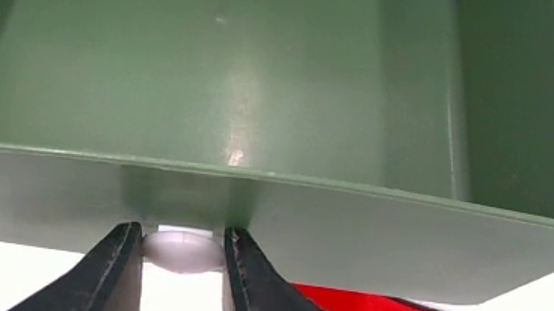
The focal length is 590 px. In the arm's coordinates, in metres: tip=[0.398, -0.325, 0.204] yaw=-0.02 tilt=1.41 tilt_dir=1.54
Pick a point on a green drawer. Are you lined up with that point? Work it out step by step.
Green drawer: at (178, 187)
Spot straight below the gripper: (179, 240)
Error right in the image ≈ -0.001 m
Error up in the image ≈ -0.001 m
Image right, in the arm's axes = (cos(yaw), sin(yaw)) = (cos(-0.02), sin(-0.02)) = (1.000, -0.020)
Image up, in the arm's axes = (-sin(yaw), cos(yaw)) = (0.020, 1.000)
Move = error right * image right + error up * image up = -0.001 * (1.000, -0.020) + (-0.001) * (0.020, 1.000) = (-0.001, -0.001) m
Goal = tip + move = (0.398, -0.325) + (-0.001, -0.001) = (0.397, -0.326) m
Length of the move = sqrt((-0.001)^2 + (-0.001)^2) = 0.001 m
Lined up (within 0.02 m)? 0.001 < 0.02, so yes
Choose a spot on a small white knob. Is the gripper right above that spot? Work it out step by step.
Small white knob: at (178, 246)
Spot straight below the gripper: (179, 240)
Error right in the image ≈ 0.000 m
Error up in the image ≈ -0.007 m
Image right, in the arm's axes = (cos(yaw), sin(yaw)) = (cos(-0.02), sin(-0.02)) = (1.000, -0.020)
Image up, in the arm's axes = (-sin(yaw), cos(yaw)) = (0.020, 1.000)
Move = error right * image right + error up * image up = 0.000 * (1.000, -0.020) + (-0.007) * (0.020, 1.000) = (0.000, -0.007) m
Goal = tip + move = (0.398, -0.325) + (0.000, -0.007) = (0.398, -0.332) m
Length of the move = sqrt(0.000^2 + (-0.007)^2) = 0.007 m
Lined up (within 0.02 m)? 0.007 < 0.02, so yes
